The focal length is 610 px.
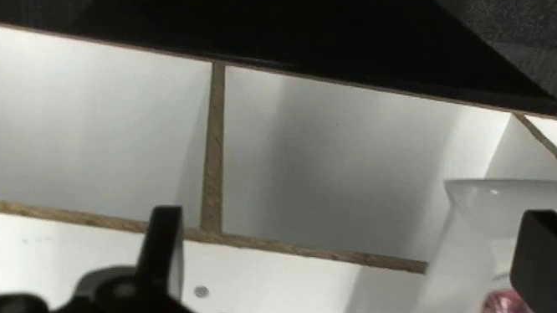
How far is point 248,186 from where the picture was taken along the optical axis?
0.66m

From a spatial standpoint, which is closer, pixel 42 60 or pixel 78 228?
pixel 78 228

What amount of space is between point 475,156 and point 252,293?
0.40m

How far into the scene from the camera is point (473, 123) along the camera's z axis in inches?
25.24

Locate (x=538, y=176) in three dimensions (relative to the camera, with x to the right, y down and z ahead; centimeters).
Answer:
(23.2, 1.9, 57.2)

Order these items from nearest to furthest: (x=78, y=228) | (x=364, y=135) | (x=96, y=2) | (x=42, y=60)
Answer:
1. (x=78, y=228)
2. (x=42, y=60)
3. (x=364, y=135)
4. (x=96, y=2)

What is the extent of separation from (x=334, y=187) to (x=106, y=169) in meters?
0.24

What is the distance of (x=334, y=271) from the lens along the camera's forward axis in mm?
336

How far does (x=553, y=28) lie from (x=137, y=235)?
102.0 cm

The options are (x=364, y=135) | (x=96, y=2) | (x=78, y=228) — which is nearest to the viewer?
(x=78, y=228)

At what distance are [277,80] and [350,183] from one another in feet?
0.46

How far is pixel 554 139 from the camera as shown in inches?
24.51

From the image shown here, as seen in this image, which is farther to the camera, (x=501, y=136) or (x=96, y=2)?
(x=96, y=2)

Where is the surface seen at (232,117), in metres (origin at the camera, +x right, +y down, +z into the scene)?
(-0.047, -0.039, 0.621)

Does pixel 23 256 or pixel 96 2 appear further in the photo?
pixel 96 2

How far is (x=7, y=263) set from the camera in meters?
0.32

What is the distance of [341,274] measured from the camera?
0.34 metres

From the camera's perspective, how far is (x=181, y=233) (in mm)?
145

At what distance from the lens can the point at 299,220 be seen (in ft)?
2.23

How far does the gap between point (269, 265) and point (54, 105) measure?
363 mm

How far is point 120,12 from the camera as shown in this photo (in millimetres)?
681

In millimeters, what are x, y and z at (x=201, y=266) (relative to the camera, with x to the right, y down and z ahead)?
(-42, 60, 329)

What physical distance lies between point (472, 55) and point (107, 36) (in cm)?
42.8
